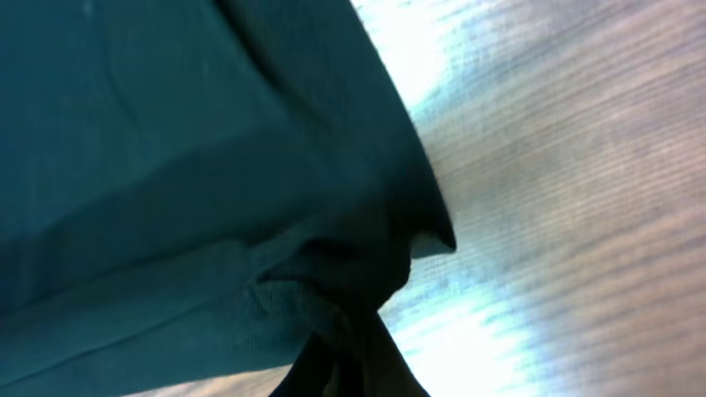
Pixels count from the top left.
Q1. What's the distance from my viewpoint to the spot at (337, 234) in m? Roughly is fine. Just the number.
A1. 0.17

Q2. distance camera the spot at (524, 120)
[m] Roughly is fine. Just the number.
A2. 0.16

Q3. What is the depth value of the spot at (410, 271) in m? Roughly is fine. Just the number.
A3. 0.19

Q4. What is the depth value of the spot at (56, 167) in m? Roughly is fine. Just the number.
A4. 0.18

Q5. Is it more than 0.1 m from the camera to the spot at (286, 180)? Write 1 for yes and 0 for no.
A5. 1

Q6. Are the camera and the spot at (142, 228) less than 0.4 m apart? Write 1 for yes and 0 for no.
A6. 1

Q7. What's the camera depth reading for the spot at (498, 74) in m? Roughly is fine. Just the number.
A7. 0.16

